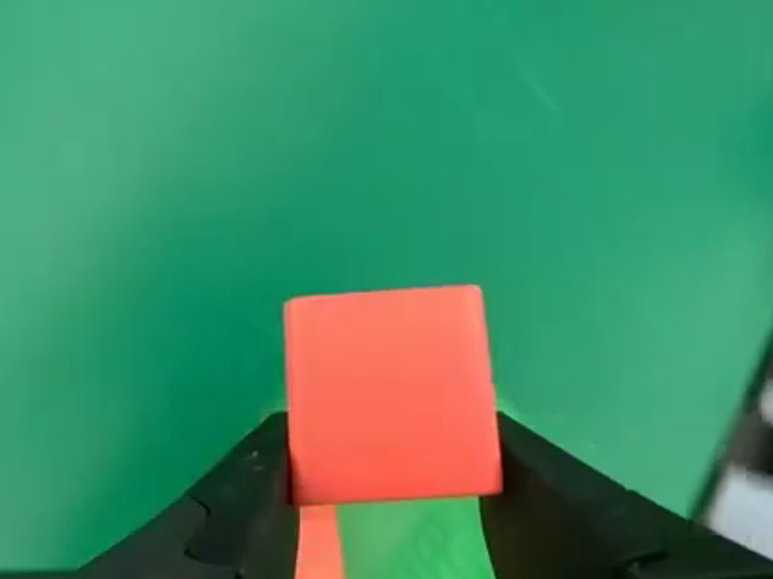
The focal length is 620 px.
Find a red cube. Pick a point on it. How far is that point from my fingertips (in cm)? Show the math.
Where the fingertips would meet: at (383, 443), depth ≈ 11.0 cm
Red cube: at (390, 392), depth ≈ 9.0 cm
Ahead = object depth - fingertip depth = 9.0 - 11.0 = -2.0 cm
Right of the fingertips ≈ -0.1 cm
Down from the fingertips ≈ -1.1 cm
Straight-line distance = √(ahead² + right² + down²) = √((-2.0)² + (-0.1)² + (-1.1)²) = 2.3 cm
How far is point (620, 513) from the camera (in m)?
0.067
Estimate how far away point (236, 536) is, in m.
0.063
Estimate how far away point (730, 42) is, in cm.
22.2
